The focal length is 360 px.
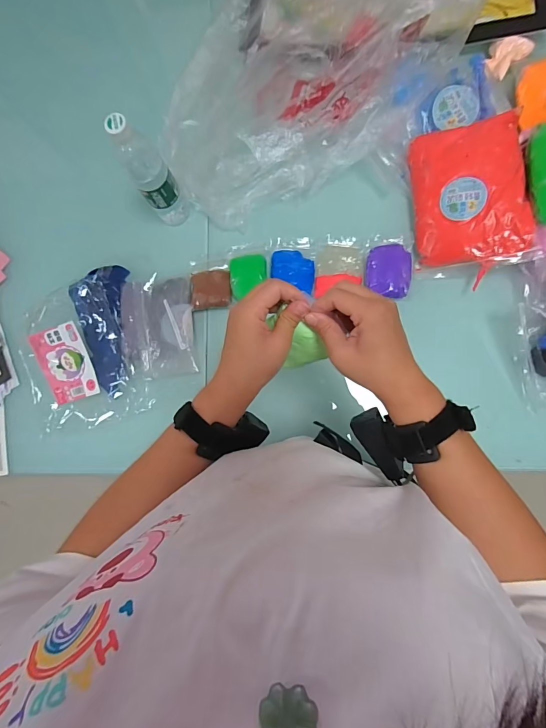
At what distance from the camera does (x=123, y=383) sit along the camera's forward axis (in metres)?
0.671

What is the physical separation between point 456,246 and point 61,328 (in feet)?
2.316

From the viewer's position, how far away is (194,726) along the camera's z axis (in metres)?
0.139

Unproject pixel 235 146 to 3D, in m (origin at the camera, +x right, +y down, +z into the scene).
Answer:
(-0.068, -0.398, 0.661)

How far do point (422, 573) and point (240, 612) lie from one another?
92 millimetres

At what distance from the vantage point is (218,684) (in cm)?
15.0

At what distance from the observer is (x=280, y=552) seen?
0.202 m

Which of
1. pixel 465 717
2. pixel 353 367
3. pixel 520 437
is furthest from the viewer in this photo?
pixel 520 437

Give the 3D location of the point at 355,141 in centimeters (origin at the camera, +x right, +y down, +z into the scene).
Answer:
(14.4, -39.0, 63.4)

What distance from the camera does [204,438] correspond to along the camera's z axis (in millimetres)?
342

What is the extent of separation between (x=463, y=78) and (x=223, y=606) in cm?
85.2

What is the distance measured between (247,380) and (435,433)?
172 millimetres

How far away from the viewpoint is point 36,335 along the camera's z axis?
66.0 cm

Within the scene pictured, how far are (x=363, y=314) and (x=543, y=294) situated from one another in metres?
0.480

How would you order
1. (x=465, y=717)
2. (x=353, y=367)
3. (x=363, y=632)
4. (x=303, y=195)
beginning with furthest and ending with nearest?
(x=303, y=195) > (x=353, y=367) > (x=363, y=632) > (x=465, y=717)

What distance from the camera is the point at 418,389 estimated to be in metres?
0.318

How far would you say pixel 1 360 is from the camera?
2.384ft

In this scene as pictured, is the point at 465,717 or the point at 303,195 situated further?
the point at 303,195

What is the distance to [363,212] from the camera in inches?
27.47

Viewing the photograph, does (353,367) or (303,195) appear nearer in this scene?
(353,367)

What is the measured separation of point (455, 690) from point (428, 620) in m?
0.024

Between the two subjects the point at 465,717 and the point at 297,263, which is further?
the point at 297,263

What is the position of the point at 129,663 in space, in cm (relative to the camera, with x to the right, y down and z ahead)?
(-5.9, 12.4, 14.9)
